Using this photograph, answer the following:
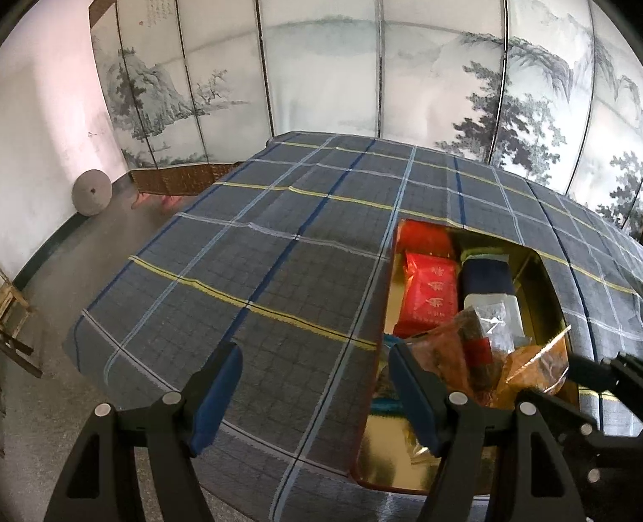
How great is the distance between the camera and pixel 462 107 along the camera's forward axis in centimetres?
77.7

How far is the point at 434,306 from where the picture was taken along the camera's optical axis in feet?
0.70

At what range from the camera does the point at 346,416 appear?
0.16m

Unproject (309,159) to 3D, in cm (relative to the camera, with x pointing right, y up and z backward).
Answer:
(-2.4, 21.2, -50.6)

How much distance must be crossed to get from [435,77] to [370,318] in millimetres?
1011

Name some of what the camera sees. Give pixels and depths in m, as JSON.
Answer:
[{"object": "painted folding screen", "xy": [319, 69], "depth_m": 0.866}, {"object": "worktop", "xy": [256, 259], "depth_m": 0.289}]

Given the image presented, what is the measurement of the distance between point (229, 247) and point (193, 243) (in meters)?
0.06

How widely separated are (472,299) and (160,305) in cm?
31.4

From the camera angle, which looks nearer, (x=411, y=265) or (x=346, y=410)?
(x=346, y=410)

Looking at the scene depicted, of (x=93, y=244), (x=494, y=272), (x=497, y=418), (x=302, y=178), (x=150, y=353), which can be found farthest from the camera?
(x=93, y=244)

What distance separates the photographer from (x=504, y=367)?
0.13 meters

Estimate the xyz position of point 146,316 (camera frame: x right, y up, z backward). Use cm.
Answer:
(-19.0, -5.8, -22.9)

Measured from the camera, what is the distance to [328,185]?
1.359ft

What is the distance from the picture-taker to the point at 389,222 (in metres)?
0.33

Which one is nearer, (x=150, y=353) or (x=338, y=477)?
(x=338, y=477)

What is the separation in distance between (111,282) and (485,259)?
47.2cm

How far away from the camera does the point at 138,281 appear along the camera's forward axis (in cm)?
26.8

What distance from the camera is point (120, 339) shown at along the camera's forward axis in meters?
0.21
